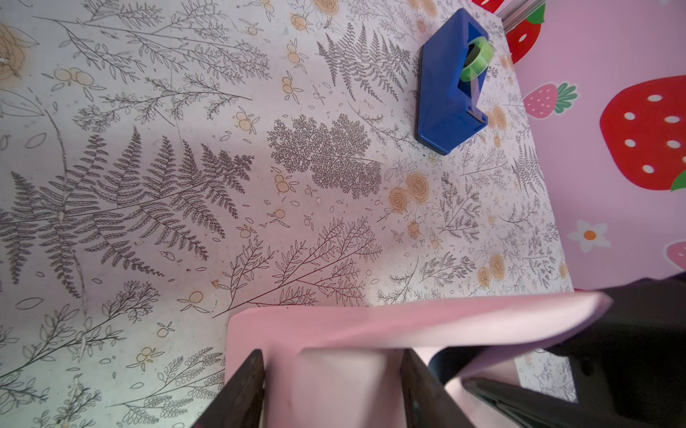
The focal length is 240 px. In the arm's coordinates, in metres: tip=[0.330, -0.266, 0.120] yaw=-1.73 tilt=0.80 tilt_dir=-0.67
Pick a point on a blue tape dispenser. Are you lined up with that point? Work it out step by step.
Blue tape dispenser: at (458, 49)
Spot straight below the gripper: (331, 363)
Offset right in the image ≈ 0.204 m
Offset up in the image ≈ 0.288 m
Image right, in the arm's axes = (cos(yaw), sin(yaw)) = (cos(-1.73), sin(-1.73)) = (-0.159, -0.987)
Image up, in the arm's axes = (-sin(yaw), cos(yaw)) = (0.987, -0.159)
Move = offset right × image right + offset up × image up = 0.204 × (-0.159, -0.987) + 0.288 × (0.987, -0.159) = (0.252, -0.247) m
Target = tip + move = (0.330, -0.266) + (0.252, -0.247) = (0.582, -0.513) m
Length of the move = √(0.252² + (-0.247)²) = 0.353 m
Lined up (within 0.02 m)? 0.353 ≥ 0.02, so no
